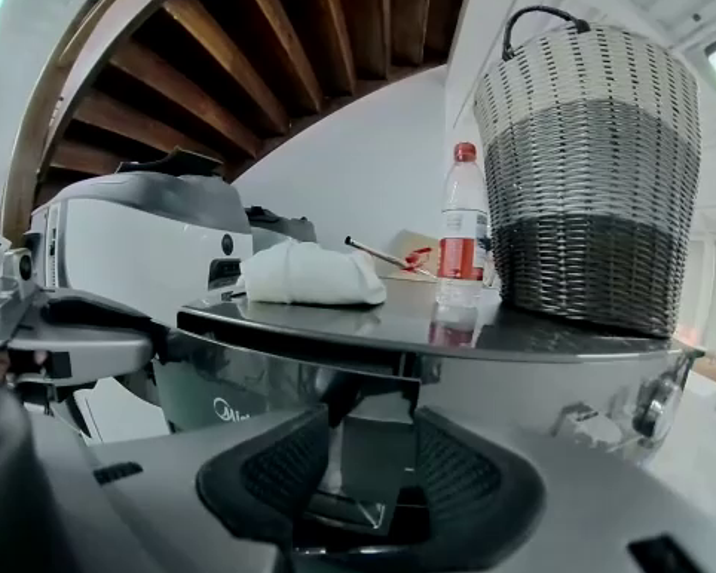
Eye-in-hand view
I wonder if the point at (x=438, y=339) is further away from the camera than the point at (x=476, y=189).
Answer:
no
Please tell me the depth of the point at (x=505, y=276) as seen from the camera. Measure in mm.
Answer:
about 318 mm
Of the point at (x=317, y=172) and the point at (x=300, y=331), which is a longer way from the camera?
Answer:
the point at (x=317, y=172)
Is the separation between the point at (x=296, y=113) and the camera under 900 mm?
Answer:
no
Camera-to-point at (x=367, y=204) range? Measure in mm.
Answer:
about 1553 mm
